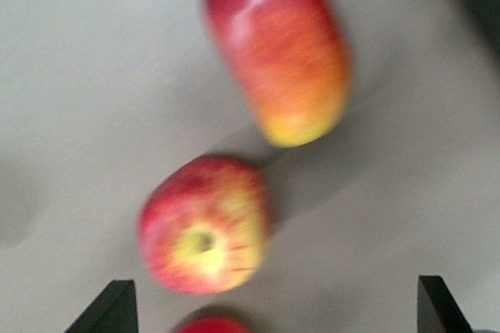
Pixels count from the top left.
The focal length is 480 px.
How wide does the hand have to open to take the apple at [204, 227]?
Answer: 68 millimetres wide.
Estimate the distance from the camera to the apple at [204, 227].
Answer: Close to 237 millimetres.
